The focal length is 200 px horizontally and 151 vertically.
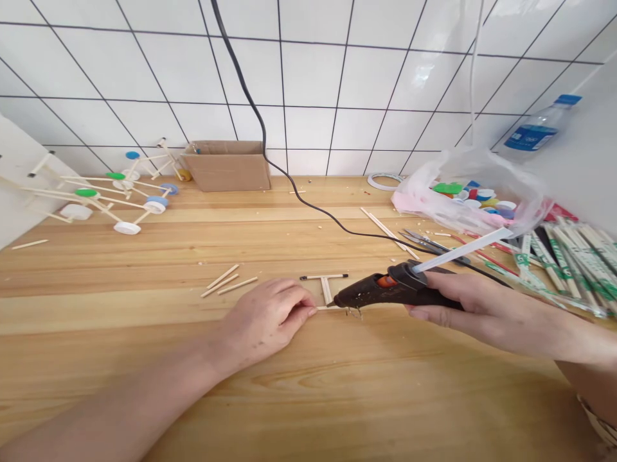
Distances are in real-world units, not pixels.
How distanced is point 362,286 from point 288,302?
0.250 feet

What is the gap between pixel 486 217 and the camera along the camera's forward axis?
34.5 cm

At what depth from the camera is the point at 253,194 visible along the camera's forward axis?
1.439 feet

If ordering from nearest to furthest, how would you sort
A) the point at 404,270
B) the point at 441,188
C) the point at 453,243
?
the point at 404,270 → the point at 453,243 → the point at 441,188

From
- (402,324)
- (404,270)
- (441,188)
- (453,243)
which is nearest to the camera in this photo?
(404,270)

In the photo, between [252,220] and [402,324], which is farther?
[252,220]

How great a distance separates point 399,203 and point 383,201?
0.147 feet

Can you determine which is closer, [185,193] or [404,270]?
[404,270]

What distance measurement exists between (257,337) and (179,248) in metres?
0.23

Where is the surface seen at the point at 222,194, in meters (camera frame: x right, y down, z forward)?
(-0.182, -0.103, 0.435)

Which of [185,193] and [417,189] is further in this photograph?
[185,193]

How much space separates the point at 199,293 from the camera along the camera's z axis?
0.851 feet

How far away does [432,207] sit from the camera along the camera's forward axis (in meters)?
0.37

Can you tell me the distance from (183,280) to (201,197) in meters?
0.24

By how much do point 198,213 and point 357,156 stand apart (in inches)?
15.30

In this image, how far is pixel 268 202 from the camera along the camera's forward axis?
0.42 m

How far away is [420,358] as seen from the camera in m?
0.21

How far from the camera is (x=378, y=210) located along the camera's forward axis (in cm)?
40.7

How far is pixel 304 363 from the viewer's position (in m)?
0.21

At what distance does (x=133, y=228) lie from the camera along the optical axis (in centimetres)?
32.3

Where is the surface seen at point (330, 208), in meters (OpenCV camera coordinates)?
(0.045, -0.062, 0.407)

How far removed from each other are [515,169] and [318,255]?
14.66 inches

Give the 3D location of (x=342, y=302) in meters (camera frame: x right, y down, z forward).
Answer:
(0.036, 0.101, 0.214)
